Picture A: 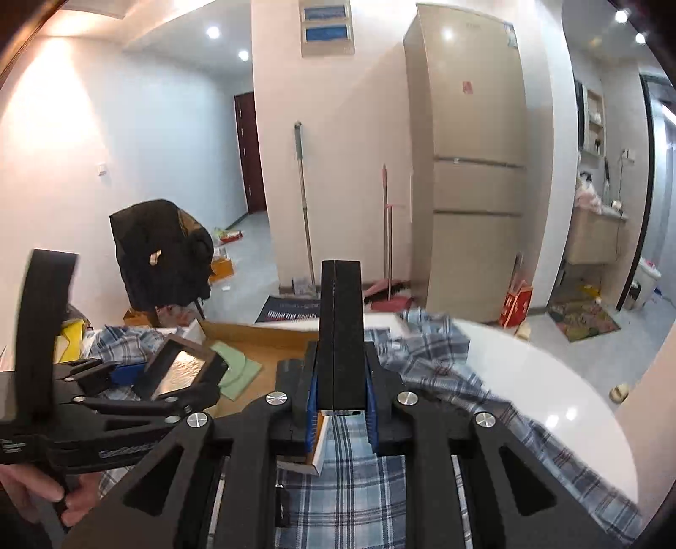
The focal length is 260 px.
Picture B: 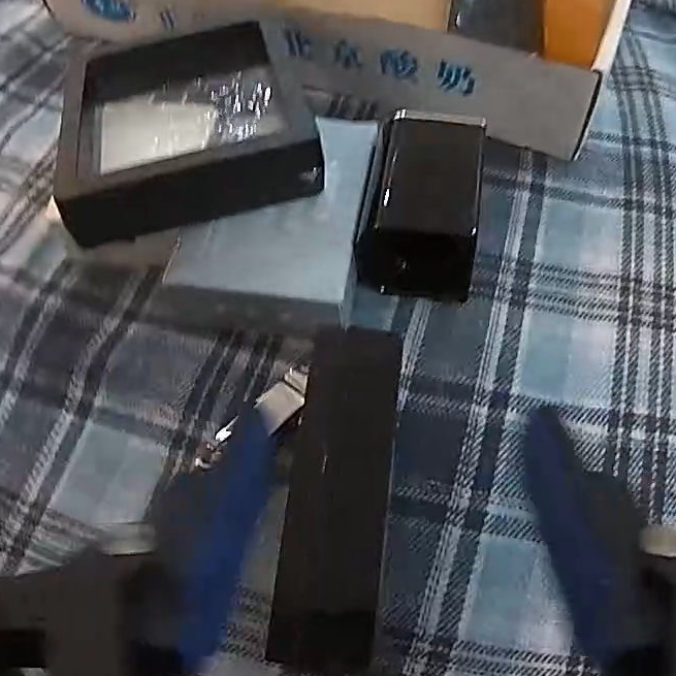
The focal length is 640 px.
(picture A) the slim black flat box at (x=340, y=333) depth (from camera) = 107 mm.
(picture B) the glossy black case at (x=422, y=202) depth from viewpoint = 154 mm.
